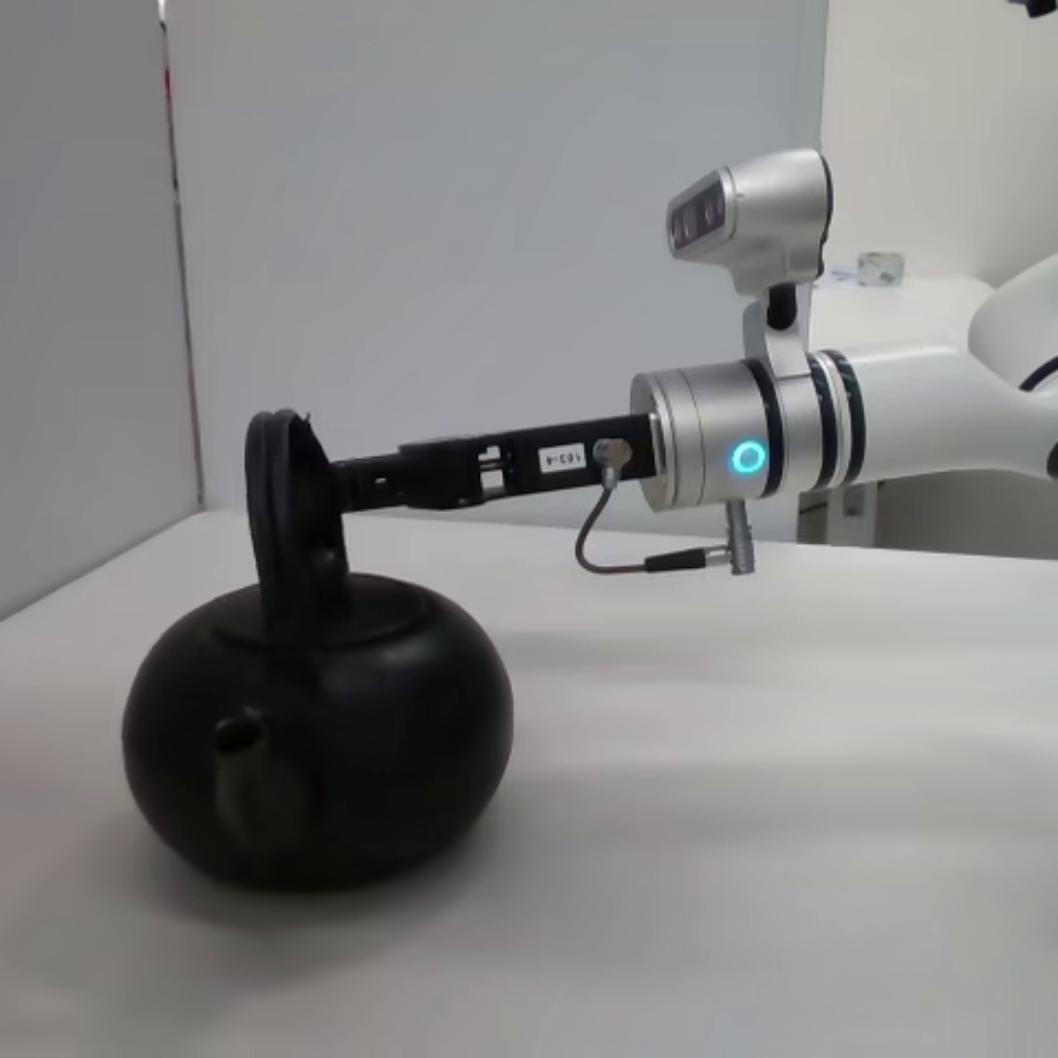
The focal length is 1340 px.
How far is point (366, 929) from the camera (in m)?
0.437
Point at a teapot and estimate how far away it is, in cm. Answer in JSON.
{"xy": [320, 717], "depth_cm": 41.9}
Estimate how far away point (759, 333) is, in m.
0.527
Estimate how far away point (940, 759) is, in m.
0.555
